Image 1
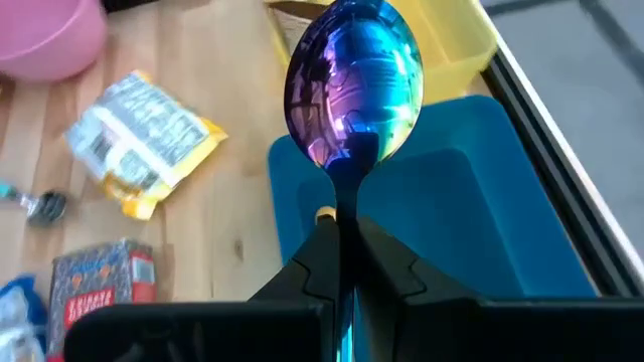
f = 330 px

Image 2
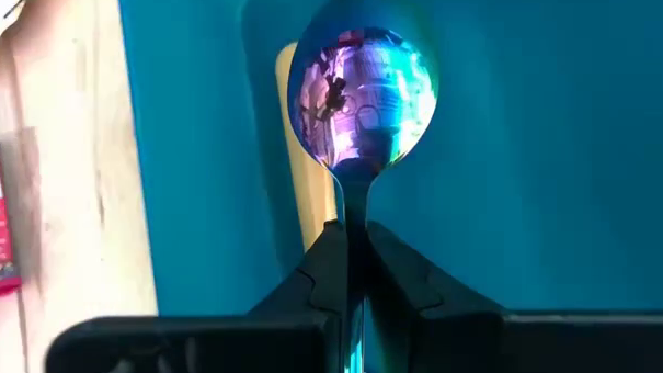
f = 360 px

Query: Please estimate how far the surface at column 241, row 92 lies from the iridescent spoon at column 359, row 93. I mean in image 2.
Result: about 0.081 m
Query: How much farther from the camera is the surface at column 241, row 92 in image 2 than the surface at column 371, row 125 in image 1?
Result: 0.060 m
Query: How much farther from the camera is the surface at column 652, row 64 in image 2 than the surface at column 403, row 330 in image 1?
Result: 0.068 m
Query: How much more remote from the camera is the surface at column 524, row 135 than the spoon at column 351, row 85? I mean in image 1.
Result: about 0.204 m
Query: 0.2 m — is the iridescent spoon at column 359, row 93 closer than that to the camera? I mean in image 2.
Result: yes
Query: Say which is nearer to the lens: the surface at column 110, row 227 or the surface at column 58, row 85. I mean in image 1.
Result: the surface at column 110, row 227
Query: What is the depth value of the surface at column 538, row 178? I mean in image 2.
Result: about 0.136 m
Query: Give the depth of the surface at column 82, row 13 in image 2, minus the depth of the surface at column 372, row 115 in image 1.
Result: 0.082 m
